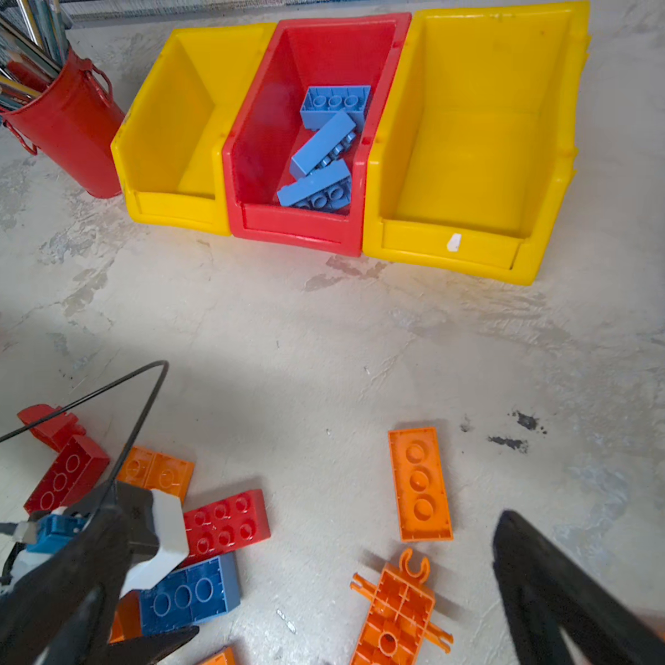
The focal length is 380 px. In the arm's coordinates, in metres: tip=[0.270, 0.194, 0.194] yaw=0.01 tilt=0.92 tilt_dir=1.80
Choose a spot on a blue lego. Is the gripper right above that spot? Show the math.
Blue lego: at (337, 134)
Where the gripper would land: (380, 521)
Gap right in the image ≈ -0.009 m
Gap up in the image ≈ 0.288 m
Image right, in the arm's axes = (cos(yaw), sin(yaw)) = (cos(0.01), sin(0.01)) = (1.000, 0.010)
Image up, in the arm's axes = (-sin(yaw), cos(yaw)) = (-0.010, 1.000)
Move = gap right × image right + gap up × image up = -0.009 × (1.000, 0.010) + 0.288 × (-0.010, 1.000) = (-0.012, 0.288) m
New position = tip + move = (0.270, 0.194) + (-0.012, 0.288) = (0.258, 0.482) m
Length of the move = √((-0.012)² + 0.288²) = 0.288 m
Lined up (within 0.02 m)? 0.288 ≥ 0.02, so no
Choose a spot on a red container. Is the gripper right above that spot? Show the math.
Red container: at (322, 51)
Where the gripper would land: (380, 521)
Gap right in the image ≈ -0.014 m
Gap up in the image ≈ 0.359 m
Image right, in the arm's axes = (cos(yaw), sin(yaw)) = (cos(0.01), sin(0.01)) = (1.000, 0.010)
Image up, in the arm's axes = (-sin(yaw), cos(yaw)) = (-0.010, 1.000)
Move = gap right × image right + gap up × image up = -0.014 × (1.000, 0.010) + 0.359 × (-0.010, 1.000) = (-0.018, 0.359) m
New position = tip + move = (0.270, 0.194) + (-0.018, 0.359) = (0.252, 0.553) m
Length of the move = √((-0.018)² + 0.359²) = 0.359 m
Lined up (within 0.02 m)? 0.359 ≥ 0.02, so no
